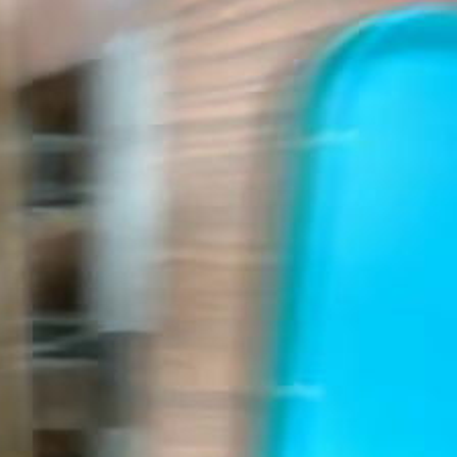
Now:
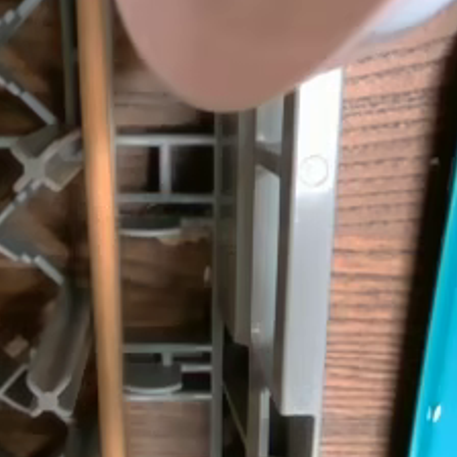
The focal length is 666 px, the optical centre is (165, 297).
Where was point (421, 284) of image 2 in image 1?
[260, 276]
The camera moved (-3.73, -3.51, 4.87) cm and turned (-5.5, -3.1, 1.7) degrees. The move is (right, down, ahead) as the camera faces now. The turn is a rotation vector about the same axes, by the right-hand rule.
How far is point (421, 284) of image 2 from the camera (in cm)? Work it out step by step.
In image 1: (260, 276)
Lens distortion: small
Corrected for the turn = (260, 276) rotated by (5.5, 3.1, -1.7) degrees = (296, 208)
Parallax in x = 296 - 421 = -125 px
Pixels from centre = 296 - 165 = 131 px
Depth = (focal length × move right - pixels from centre × move ahead) / parallax = (666 × (-3.73) - 131 × 4.87) / (-125) = (-2484.18 - 637.97) / (-125) = -3122.15 / (-125) = 25.0 cm
